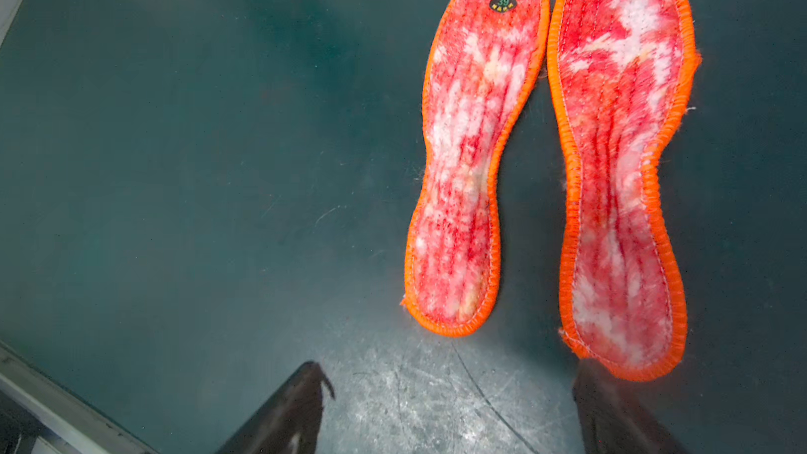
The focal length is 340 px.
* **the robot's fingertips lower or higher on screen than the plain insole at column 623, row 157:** lower
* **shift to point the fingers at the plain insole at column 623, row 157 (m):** right 0.090 / up 0.025
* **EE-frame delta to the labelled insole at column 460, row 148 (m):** right 0.007 / up 0.020 / forward 0.131
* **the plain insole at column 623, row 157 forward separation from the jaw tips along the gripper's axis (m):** 0.103
